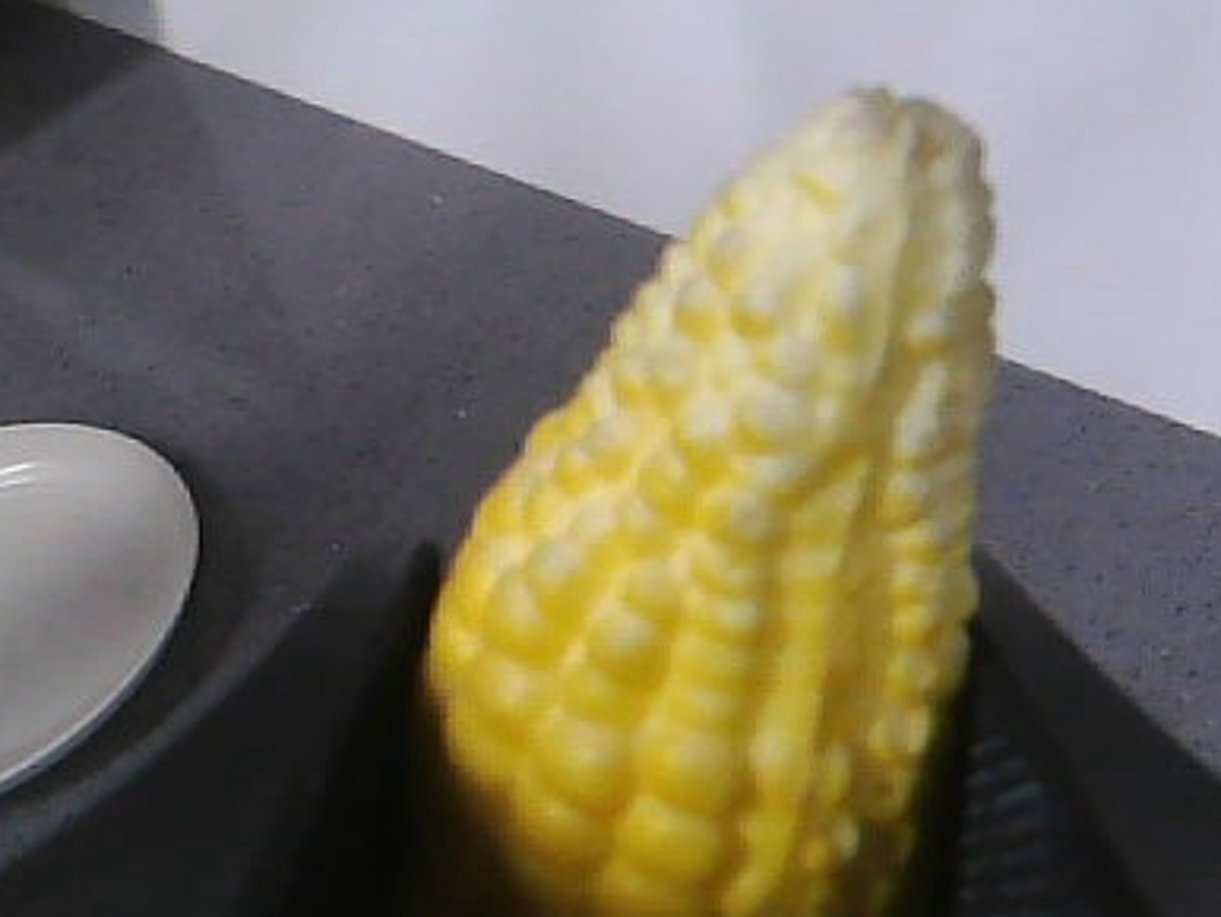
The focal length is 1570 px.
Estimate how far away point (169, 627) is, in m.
0.639
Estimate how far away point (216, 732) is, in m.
0.086
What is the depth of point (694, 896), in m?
0.095
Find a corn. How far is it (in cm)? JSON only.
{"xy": [697, 646], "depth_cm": 9.4}
